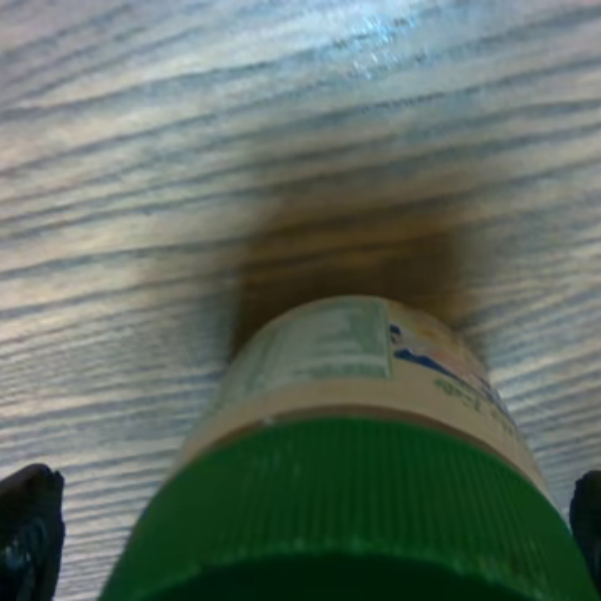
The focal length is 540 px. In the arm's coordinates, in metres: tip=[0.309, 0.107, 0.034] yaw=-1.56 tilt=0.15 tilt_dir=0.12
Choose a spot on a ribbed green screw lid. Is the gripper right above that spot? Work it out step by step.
Ribbed green screw lid: pixel (338, 508)
Where the gripper would land: (333, 393)
Offset right in the picture ≈ 0.001 m
Offset up in the picture ≈ 0.021 m (as if seen from straight overhead; perspective puts the point's pixel below the landing spot)
Picture right, in the arm's axes = (cos(yaw), sin(yaw)) = (cos(-1.56), sin(-1.56)) = (0.011, -1.000)
Picture up, in the arm's axes = (-sin(yaw), cos(yaw)) = (1.000, 0.011)
Move = offset right * picture right + offset up * picture up = 0.001 * (0.011, -1.000) + 0.021 * (1.000, 0.011) = (0.021, -0.001) m
Goal = tip + move = (0.309, 0.107) + (0.021, -0.001) = (0.330, 0.106) m
Distance to move = sqrt(0.021^2 + (-0.001)^2) = 0.021 m
Lined up (within 0.02 m)? 0.021 >= 0.02, so no
